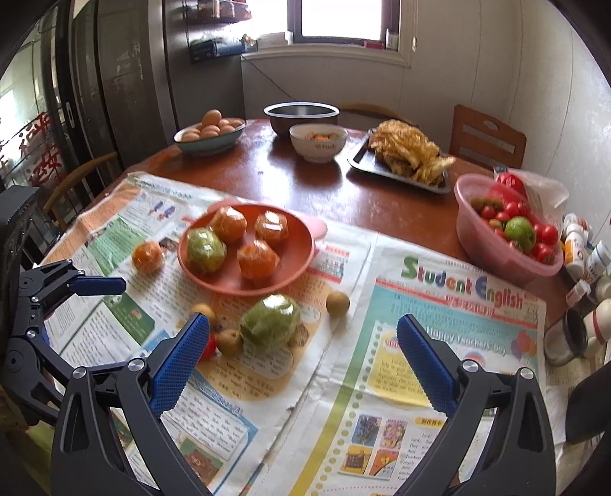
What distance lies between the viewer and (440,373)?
6.6 centimetres

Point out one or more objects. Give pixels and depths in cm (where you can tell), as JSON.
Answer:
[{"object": "orange plate", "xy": [301, 248], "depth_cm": 25.4}, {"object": "egg bowl", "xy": [210, 133], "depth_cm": 45.6}, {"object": "wrapped green fruit", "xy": [270, 322], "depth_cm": 16.8}, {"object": "steel bowl", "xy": [301, 114]}, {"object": "white bowl", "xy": [319, 140]}]

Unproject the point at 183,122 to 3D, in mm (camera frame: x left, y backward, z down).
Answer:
(508, -793, -555)

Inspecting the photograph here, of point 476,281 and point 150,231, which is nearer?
point 476,281

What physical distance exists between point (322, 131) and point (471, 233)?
367 millimetres

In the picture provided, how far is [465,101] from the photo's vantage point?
79.8 cm

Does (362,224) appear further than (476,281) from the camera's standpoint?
Yes

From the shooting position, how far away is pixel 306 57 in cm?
90.7

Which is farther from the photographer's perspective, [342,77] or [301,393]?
[342,77]

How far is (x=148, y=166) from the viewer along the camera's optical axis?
1.548ft

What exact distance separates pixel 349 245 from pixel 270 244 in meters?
0.093

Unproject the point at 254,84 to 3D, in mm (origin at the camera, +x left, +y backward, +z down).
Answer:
(276, -1063, -951)

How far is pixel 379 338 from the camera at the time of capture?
19.8cm

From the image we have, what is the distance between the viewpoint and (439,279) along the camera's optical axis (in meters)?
0.236

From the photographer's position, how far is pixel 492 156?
0.751 m

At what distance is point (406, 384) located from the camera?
0.541 ft

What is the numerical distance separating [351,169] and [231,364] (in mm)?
388

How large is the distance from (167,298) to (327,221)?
0.724 feet
